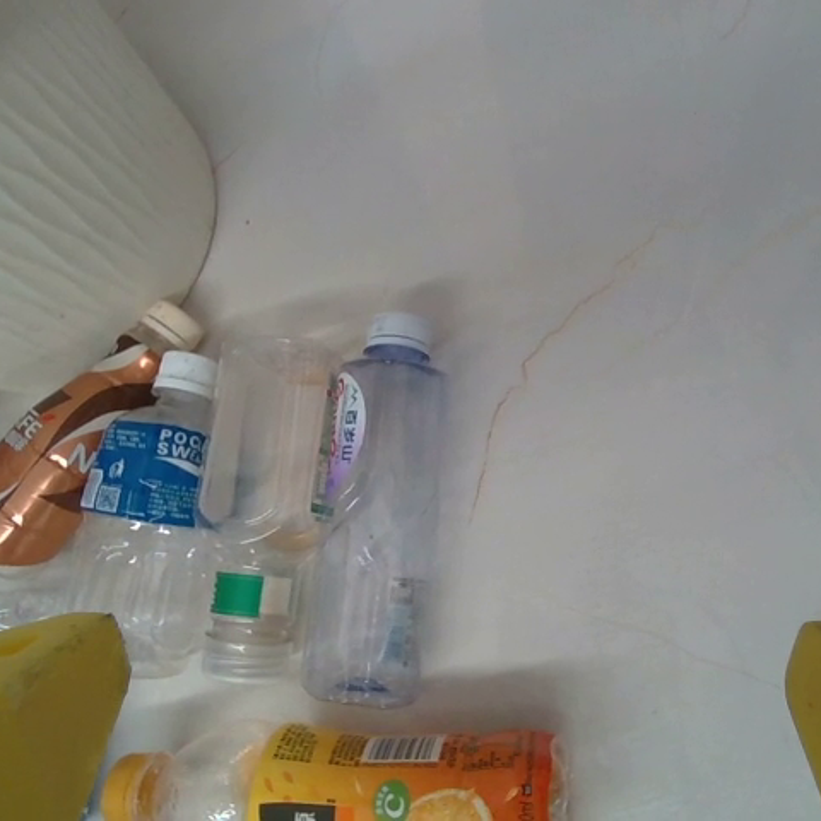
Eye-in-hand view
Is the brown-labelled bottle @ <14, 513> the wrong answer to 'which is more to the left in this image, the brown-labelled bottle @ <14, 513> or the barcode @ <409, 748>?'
No
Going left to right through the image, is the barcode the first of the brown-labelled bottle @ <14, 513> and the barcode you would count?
No
